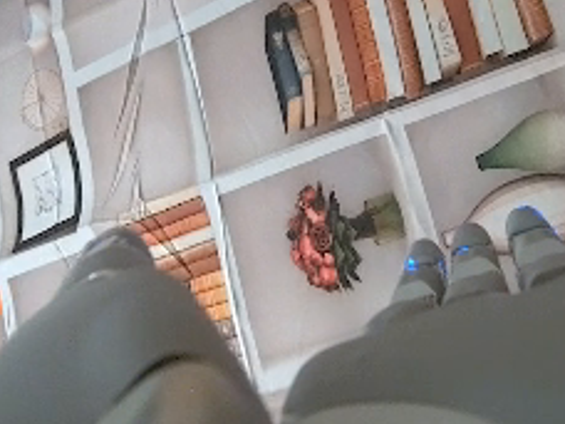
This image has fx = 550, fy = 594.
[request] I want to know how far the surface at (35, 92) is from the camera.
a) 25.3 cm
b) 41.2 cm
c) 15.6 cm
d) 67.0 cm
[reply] d)
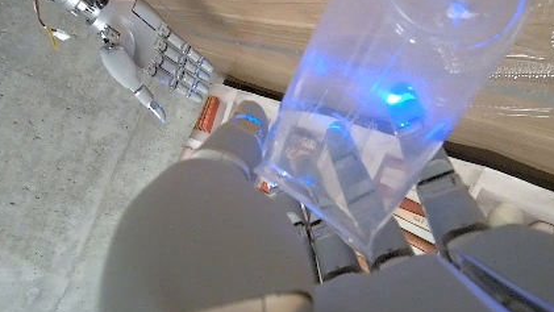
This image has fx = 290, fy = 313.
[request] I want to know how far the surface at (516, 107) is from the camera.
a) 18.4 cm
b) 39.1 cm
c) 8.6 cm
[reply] b)
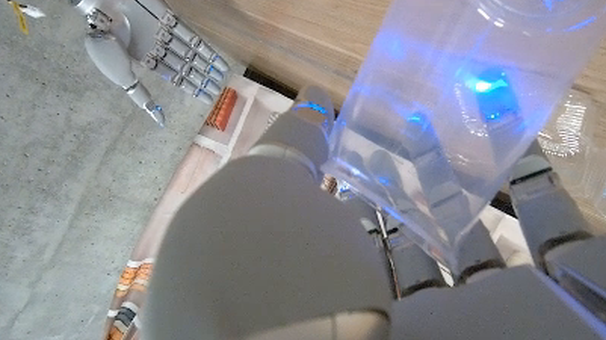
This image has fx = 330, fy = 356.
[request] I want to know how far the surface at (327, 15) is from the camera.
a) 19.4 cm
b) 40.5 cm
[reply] b)
